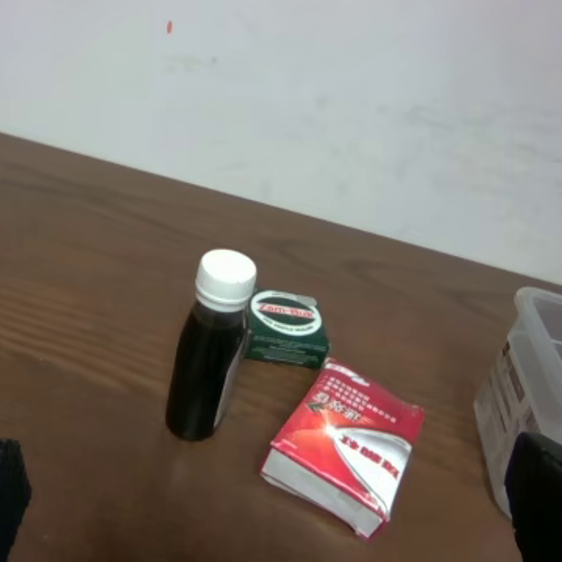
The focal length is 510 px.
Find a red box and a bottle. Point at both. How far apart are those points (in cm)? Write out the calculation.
Red box: pixel (339, 453), depth ≈ 27.3 cm
Bottle: pixel (208, 353), depth ≈ 26.7 cm
Difference across the image ≈ 8.9 cm
Depth difference = 27.3 − 26.7 = 0.6 cm
Total distance = √(difference across the image² + depth difference²) = √(8.9² + 0.6²) = 8.9 cm
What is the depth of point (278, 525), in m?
0.270
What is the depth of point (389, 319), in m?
0.468
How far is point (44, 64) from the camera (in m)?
0.584
